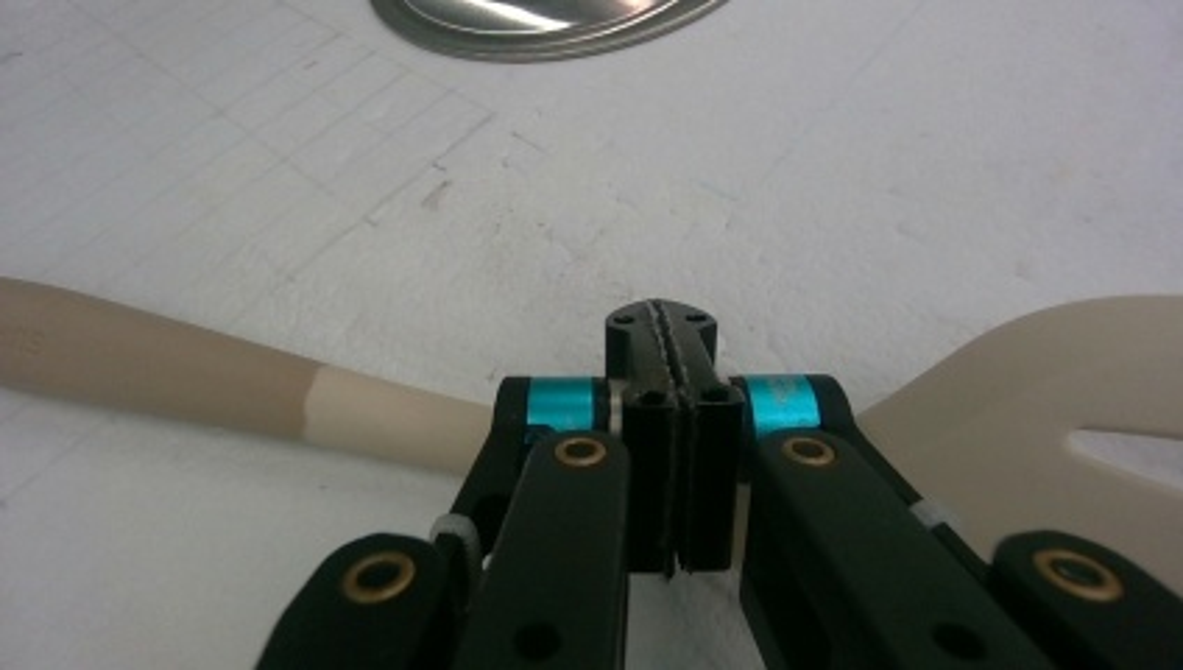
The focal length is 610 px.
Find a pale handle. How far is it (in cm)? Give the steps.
Location: (96, 353)
Edges: (230, 425), (246, 343)
Apparent span = √((246 − 230)² + (425 − 343)²) = 84 px
Physical span ≈ 1.7 cm
Distance from the camera = focal length × physical span / apparent span = 610 × 1.7 / 84 = 12.3 cm
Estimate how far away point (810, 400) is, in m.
0.077
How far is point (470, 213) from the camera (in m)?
0.152
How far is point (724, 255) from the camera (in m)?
0.136
